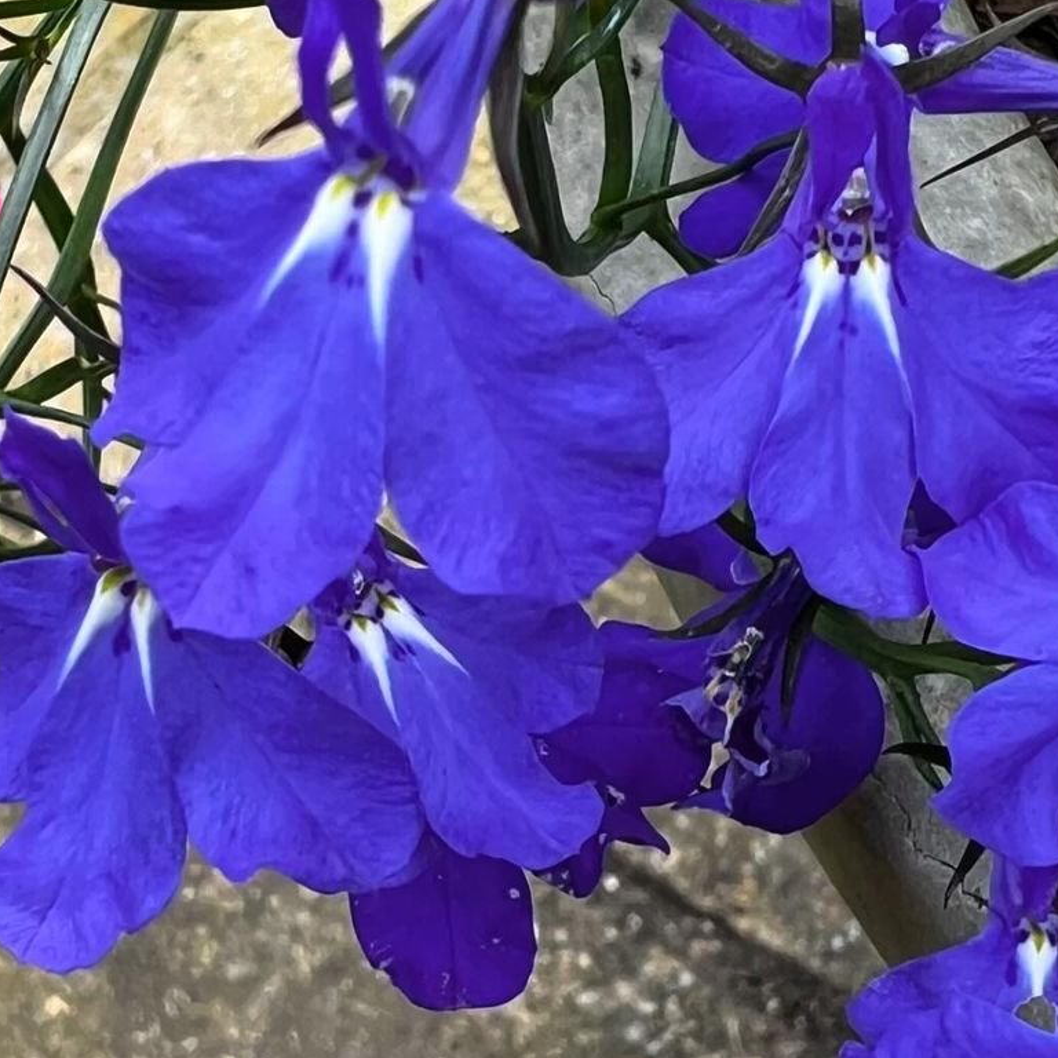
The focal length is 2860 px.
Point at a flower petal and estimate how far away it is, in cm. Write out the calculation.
Location: (515, 420)
Edge pixels: (437, 194), (575, 599)
Apparent span = √((575 - 437)² + (599 - 194)²) = 428 px
Real span ≈ 1.4 cm
Distance from the camera = focal length × real span / apparent span = 2860 × 1.4 / 428 = 9.4 cm
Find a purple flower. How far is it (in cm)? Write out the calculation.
Location: (367, 358)
Edge pixels: (323, 29), (451, 587)
Apparent span = √((451 - 323)² + (587 - 29)²) = 572 px
Real span ≈ 1.9 cm
Distance from the camera = focal length × real span / apparent span = 2860 × 1.9 / 572 = 9.5 cm
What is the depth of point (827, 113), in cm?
10.7
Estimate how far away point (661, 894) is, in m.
0.242
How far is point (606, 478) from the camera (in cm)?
9.3
